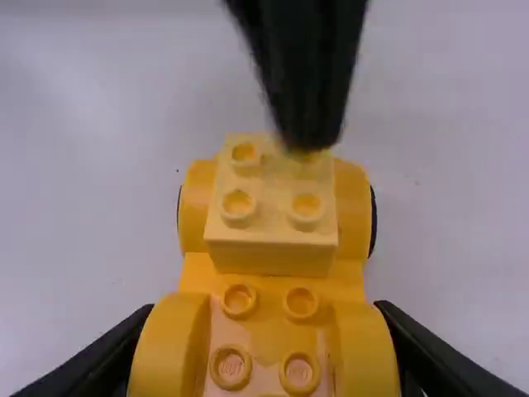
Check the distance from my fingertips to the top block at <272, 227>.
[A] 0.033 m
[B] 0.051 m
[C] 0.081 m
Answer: [A]
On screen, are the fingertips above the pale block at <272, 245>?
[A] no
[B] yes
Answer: [A]
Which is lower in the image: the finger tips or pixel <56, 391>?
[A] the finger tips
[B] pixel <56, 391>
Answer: [B]
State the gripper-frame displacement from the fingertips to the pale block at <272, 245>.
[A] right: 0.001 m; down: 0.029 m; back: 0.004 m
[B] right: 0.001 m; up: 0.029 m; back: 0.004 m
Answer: [B]
